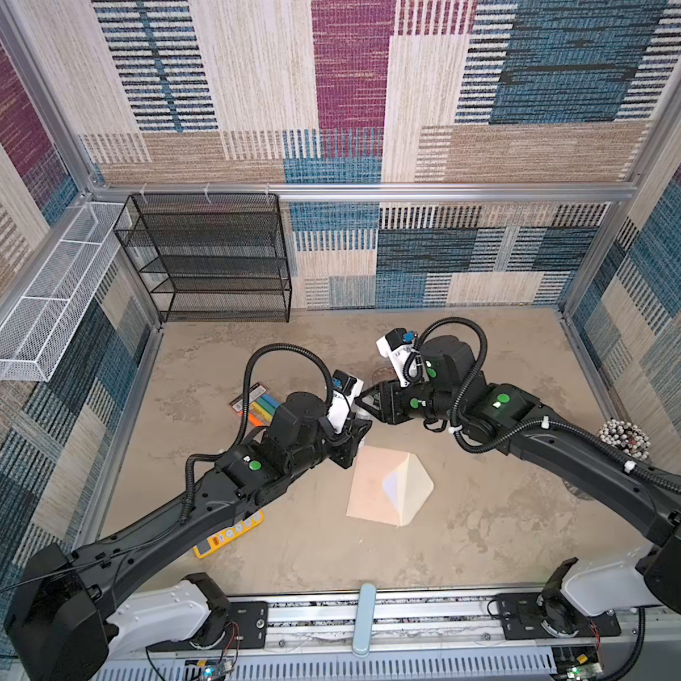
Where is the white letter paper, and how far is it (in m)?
(394, 483), 0.915 m
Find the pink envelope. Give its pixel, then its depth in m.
(389, 487), 0.910 m
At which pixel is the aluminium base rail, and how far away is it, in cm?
(463, 633), 74.4 cm
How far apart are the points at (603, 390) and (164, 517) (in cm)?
107.3
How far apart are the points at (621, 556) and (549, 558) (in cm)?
29.0
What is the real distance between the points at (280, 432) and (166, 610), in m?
0.274
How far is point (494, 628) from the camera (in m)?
0.747
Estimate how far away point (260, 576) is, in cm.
80.4
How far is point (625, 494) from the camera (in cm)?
45.8
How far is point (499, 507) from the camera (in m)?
0.878
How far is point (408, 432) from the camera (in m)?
0.986
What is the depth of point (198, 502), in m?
0.505
